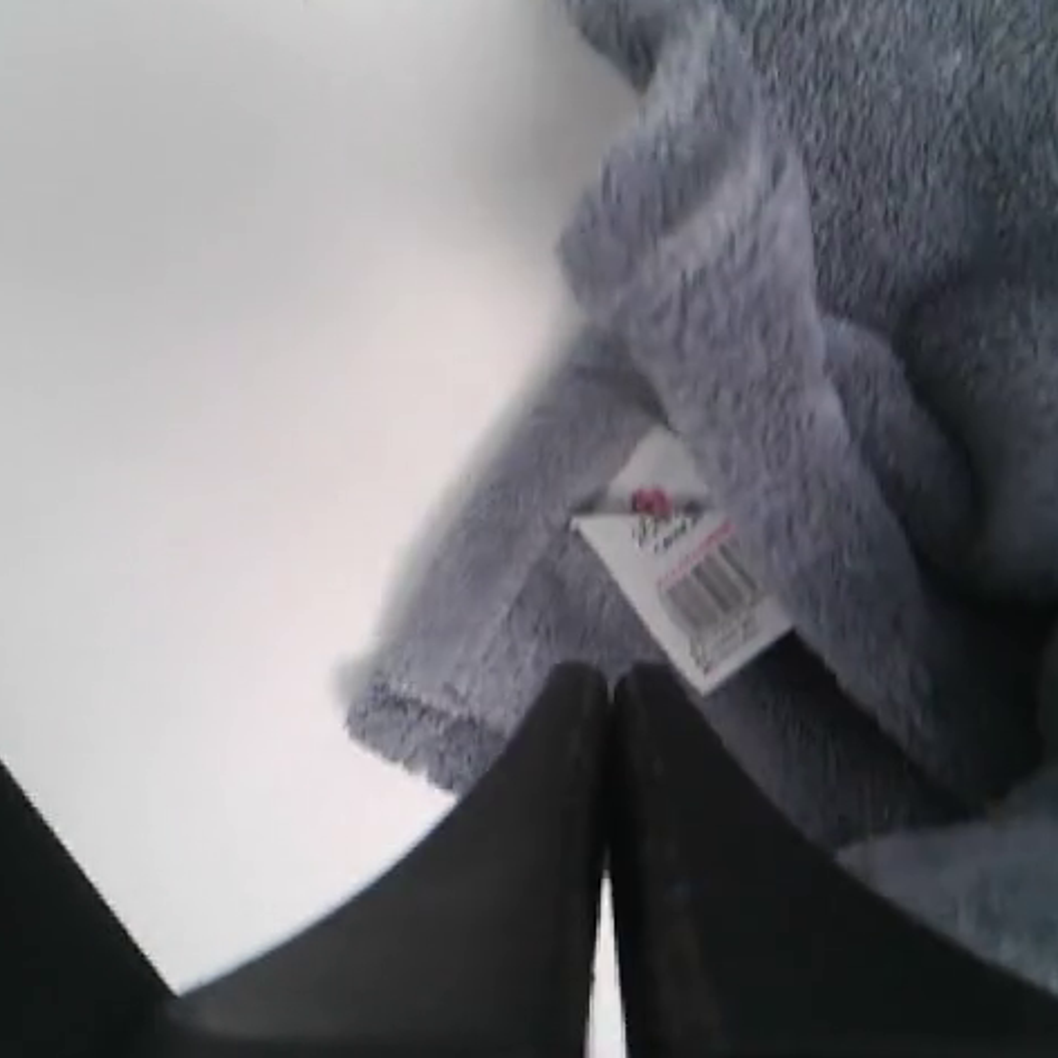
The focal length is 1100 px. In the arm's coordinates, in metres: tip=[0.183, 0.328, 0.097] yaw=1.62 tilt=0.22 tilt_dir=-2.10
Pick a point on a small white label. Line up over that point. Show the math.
Small white label: at (689, 572)
Where the gripper would land: (683, 568)
Offset right in the picture: about 0.001 m
Offset up in the picture: about -0.001 m
Picture right, in the arm's axes = (cos(yaw), sin(yaw)) = (cos(1.62), sin(1.62)) = (-0.049, 0.999)
Picture up, in the arm's axes = (-sin(yaw), cos(yaw)) = (-0.999, -0.049)
Move = offset right * picture right + offset up * picture up = 0.001 * (-0.049, 0.999) + (-0.001) * (-0.999, -0.049) = (0.001, 0.001) m
Target = tip + move = (0.183, 0.328) + (0.001, 0.001) = (0.184, 0.329) m
Length of the move = sqrt(0.001^2 + 0.001^2) = 0.001 m
Lined up to begin with (within 0.02 m)? 0.001 < 0.02, so yes
